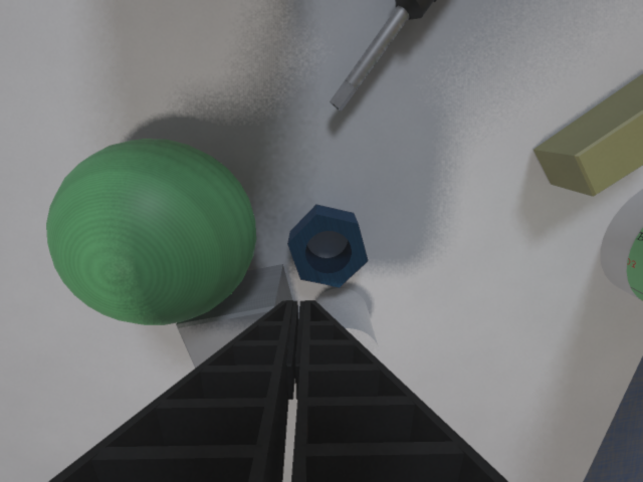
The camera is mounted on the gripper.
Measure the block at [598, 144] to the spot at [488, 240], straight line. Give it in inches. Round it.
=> 2 inches
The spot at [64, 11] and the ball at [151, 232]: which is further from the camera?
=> the spot at [64, 11]
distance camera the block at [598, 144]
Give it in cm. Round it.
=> 12 centimetres
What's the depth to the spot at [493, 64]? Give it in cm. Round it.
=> 13 centimetres
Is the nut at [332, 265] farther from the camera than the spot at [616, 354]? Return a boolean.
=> false
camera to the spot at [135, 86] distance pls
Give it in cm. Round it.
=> 13 centimetres
